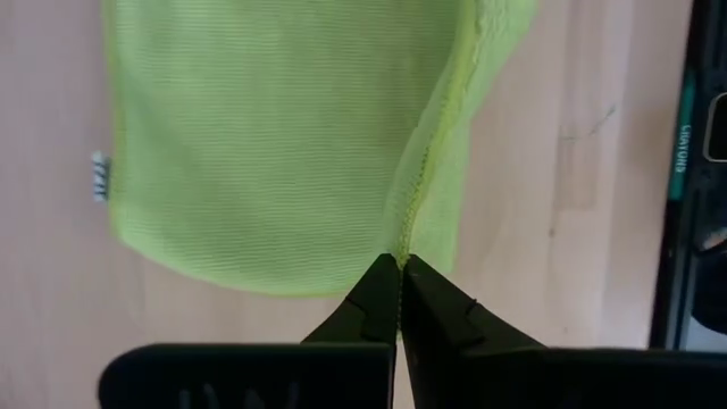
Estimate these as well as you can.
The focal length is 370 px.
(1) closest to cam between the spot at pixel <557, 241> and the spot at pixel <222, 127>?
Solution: Of the spot at pixel <557, 241> and the spot at pixel <222, 127>, the shallower in depth is the spot at pixel <222, 127>.
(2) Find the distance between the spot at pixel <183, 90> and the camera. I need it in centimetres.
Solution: The distance between the lens and the spot at pixel <183, 90> is 17.3 centimeters.
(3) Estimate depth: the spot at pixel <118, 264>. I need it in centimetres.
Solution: The spot at pixel <118, 264> appears at a camera distance of 18.1 centimeters.
